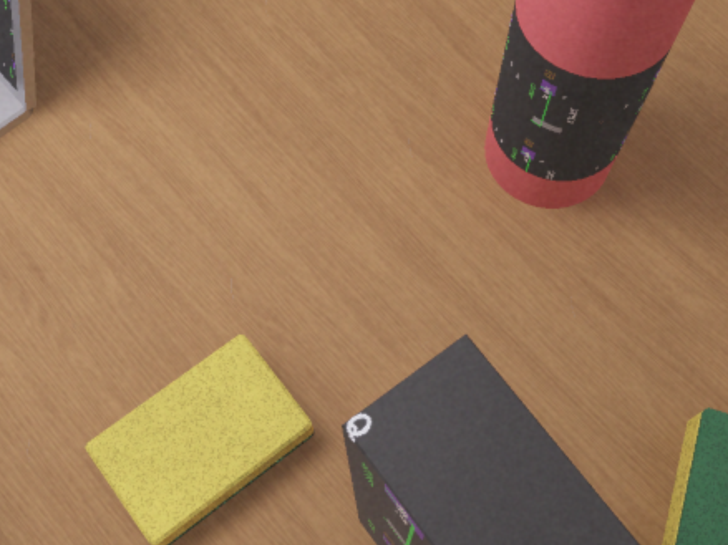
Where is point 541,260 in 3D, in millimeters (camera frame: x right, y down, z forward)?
(117, -8, 599)

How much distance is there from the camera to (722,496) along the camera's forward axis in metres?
0.51

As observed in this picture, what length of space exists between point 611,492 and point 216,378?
246 millimetres

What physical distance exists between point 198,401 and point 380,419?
0.27 metres

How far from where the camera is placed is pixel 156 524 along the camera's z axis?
51.5 cm

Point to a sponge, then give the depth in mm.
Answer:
(199, 441), 532 mm

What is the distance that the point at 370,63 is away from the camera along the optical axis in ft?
2.16

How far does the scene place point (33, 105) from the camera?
25.04 inches

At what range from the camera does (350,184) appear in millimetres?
622

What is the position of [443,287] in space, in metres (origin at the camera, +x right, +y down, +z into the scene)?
(0.052, 0.010, 0.593)

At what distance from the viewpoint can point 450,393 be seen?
29.3 centimetres

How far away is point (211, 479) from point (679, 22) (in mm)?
350

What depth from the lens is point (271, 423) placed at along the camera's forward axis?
535 millimetres

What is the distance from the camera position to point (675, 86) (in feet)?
2.12
